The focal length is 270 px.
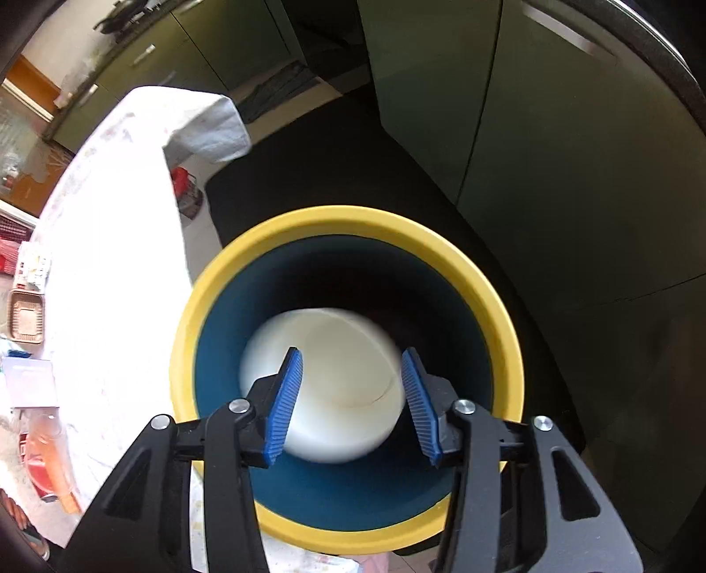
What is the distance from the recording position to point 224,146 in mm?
351

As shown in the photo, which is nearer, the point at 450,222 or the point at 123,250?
the point at 123,250

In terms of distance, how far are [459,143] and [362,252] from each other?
0.497 m

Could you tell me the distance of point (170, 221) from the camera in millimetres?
201

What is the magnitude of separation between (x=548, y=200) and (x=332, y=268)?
0.402 meters

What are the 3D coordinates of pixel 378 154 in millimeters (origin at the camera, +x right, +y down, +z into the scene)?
(102, -472, 864)

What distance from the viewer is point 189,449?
0.199ft

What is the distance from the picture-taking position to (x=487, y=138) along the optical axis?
1.320ft

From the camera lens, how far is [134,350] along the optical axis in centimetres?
13.6

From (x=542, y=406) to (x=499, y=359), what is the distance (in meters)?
0.758

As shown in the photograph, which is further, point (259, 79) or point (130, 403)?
point (259, 79)

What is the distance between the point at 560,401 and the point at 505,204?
625 mm

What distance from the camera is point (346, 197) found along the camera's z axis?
859mm

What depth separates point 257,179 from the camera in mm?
955

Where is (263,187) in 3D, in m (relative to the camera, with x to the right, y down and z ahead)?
(-0.325, -0.383, 0.940)

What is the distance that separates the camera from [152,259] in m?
0.170

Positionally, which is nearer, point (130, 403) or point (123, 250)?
point (130, 403)

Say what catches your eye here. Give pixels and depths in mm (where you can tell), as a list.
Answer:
- dark floor mat (335, 154): 906 mm
- blurred white cup (339, 378)
- yellow-rimmed bin (485, 282): 136 mm
